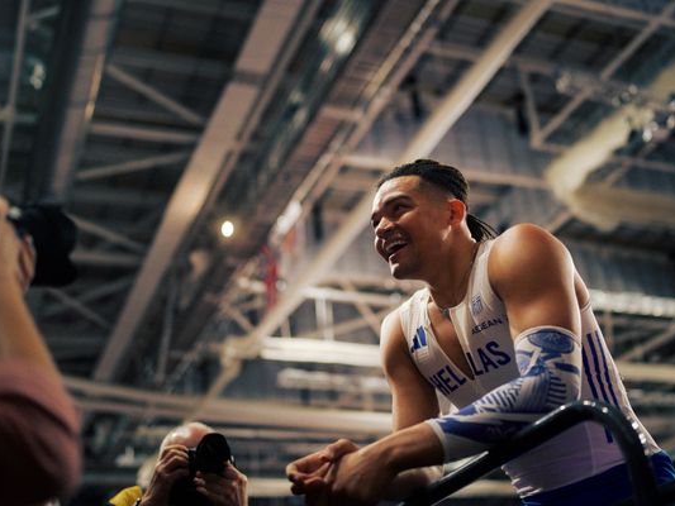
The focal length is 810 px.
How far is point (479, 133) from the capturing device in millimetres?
10017

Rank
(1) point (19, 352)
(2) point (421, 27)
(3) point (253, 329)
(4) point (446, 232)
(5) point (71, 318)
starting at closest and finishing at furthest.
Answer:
(1) point (19, 352), (4) point (446, 232), (2) point (421, 27), (3) point (253, 329), (5) point (71, 318)

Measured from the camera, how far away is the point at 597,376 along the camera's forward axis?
2205 millimetres

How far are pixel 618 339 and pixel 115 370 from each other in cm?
851

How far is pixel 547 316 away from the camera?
1.91m

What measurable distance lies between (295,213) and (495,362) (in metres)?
6.24

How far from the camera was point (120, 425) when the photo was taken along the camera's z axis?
12.7 meters

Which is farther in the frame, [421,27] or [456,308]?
[421,27]

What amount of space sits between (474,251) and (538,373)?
26.5 inches

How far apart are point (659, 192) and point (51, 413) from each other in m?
10.6

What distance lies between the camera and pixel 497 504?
21.3 meters

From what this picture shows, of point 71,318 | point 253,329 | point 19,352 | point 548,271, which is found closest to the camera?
point 19,352

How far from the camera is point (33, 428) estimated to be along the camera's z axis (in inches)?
43.6

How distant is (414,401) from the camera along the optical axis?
7.99ft

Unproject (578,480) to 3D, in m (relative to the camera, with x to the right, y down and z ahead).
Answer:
(0.63, 0.60, 2.15)

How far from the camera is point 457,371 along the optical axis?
7.69ft

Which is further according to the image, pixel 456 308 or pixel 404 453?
pixel 456 308

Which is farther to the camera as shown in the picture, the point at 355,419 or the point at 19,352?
the point at 355,419

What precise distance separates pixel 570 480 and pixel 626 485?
5.5 inches

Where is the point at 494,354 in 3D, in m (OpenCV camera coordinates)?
(0.43, 0.28, 2.23)

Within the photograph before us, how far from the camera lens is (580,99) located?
30.0 feet

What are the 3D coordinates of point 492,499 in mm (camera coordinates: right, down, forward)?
(3910, 6234, 20647)

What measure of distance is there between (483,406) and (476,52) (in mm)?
7976
